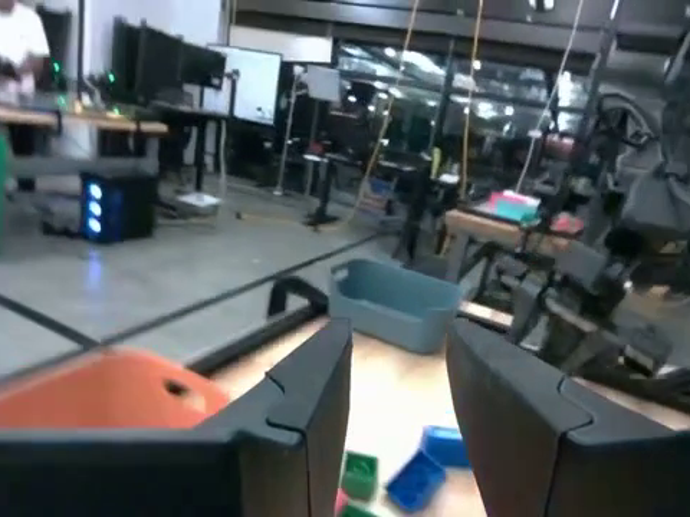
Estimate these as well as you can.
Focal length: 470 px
**Question:** Work out how far the spot at pixel 440,408 is from the spot at pixel 124,256. Report lengths in feet. Leave out the unit.
**Answer:** 11.0

**Question:** Work out how far the spot at pixel 341,415 is from the camera's viewpoint. Report lengths in feet. Leave out the unit.
**Answer:** 0.3

**Question:** Would the spot at pixel 505,108 be farther from the viewpoint than the spot at pixel 45,66?
**Answer:** yep

**Question:** Is the spot at pixel 440,408 further away from the camera than the spot at pixel 375,65?
**Answer:** nope

